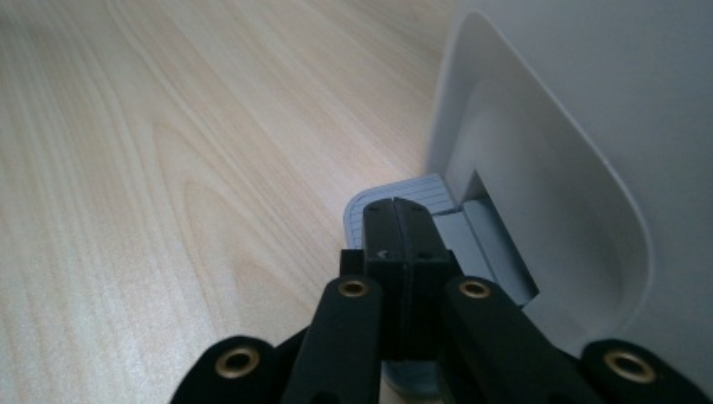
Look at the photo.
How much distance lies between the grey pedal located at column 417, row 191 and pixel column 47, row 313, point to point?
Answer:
about 11.8 cm
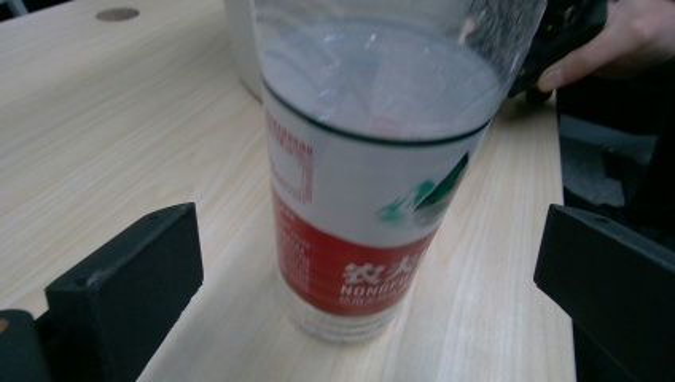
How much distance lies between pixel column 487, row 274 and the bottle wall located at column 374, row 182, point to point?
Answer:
about 14.1 cm
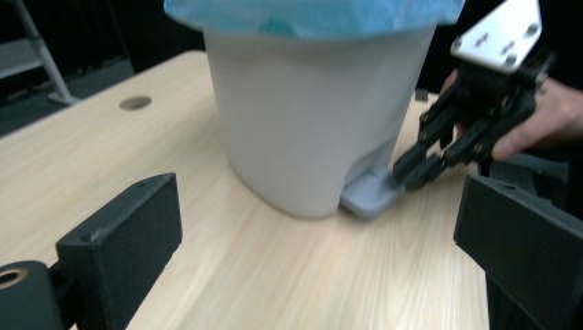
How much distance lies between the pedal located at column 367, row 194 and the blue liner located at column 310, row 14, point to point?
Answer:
about 17.9 cm
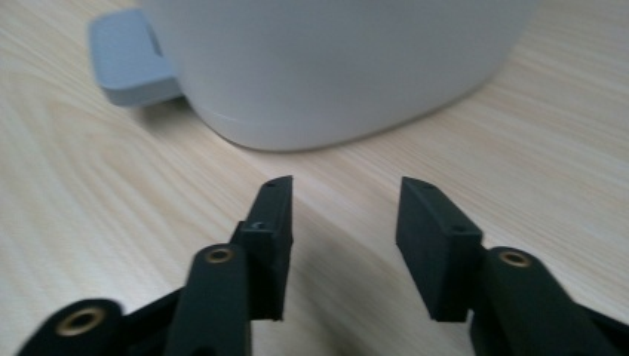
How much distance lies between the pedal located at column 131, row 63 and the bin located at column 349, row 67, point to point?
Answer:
about 9.5 cm
